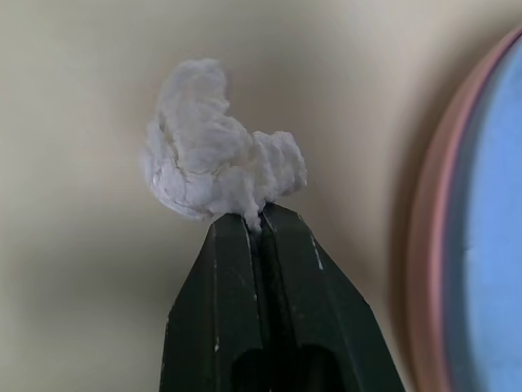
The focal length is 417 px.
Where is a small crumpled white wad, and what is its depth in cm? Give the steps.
Location: (213, 152)
Opposite edges: (163, 204), (242, 125)
Size in pixels = √((242 − 163)² + (204 − 125)²) = 112 px
Physical size ≈ 2.6 cm
Distance from the camera = focal length × physical size / size in pixels = 417 × 2.6 / 112 = 9.7 cm
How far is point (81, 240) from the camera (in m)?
0.096
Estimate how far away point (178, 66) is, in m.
0.101
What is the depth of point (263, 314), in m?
0.068
